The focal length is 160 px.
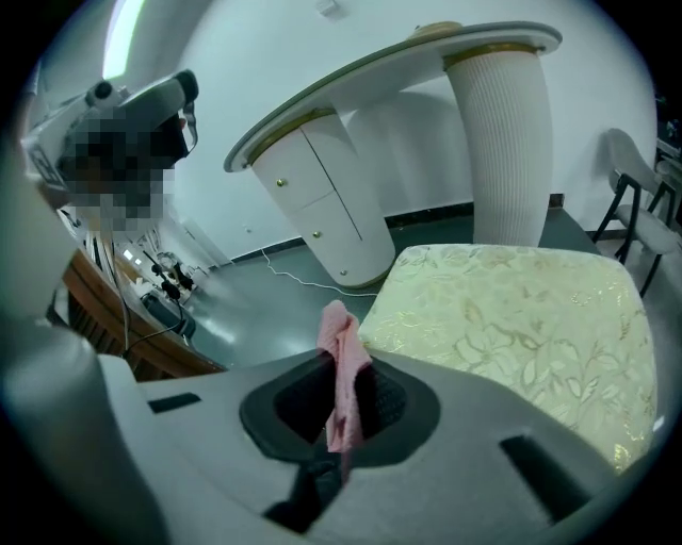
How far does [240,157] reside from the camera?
1.318ft

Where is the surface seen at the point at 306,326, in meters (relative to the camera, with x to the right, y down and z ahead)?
(-0.191, 0.316, 0.815)

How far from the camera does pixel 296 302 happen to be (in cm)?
97.8

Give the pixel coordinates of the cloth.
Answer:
(341, 357)

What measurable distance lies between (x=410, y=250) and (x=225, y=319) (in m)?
1.689

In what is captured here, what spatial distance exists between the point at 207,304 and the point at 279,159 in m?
2.346

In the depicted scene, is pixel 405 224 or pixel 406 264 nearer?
pixel 406 264

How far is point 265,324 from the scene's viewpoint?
3.206ft

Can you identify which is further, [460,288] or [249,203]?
[249,203]

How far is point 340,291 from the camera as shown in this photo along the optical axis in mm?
868

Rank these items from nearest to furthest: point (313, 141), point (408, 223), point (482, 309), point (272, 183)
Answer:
1. point (482, 309)
2. point (313, 141)
3. point (272, 183)
4. point (408, 223)

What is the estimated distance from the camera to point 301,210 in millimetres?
545

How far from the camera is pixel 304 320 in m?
0.848

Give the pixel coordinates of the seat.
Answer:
(512, 310)

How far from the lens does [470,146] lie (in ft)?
1.168

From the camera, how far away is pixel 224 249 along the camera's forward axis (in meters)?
2.336

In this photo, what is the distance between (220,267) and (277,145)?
10.889 ft

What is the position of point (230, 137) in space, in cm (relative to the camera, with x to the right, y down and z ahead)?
(-87.2, -101.2, 89.6)

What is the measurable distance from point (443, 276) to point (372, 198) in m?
0.557
